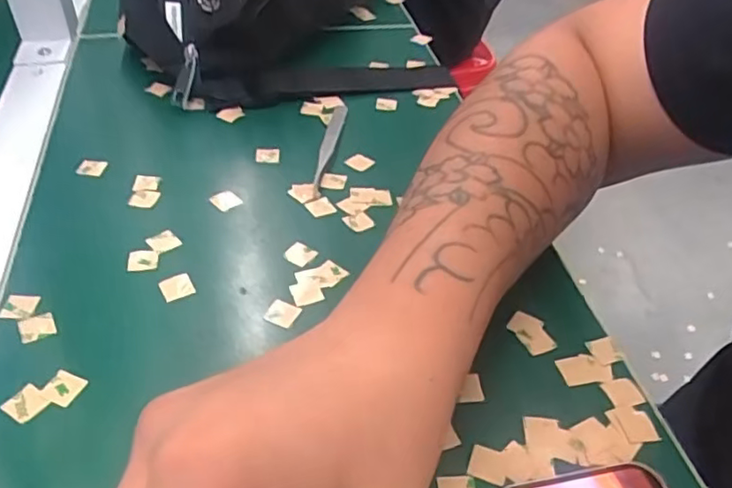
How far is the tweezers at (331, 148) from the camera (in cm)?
40.8
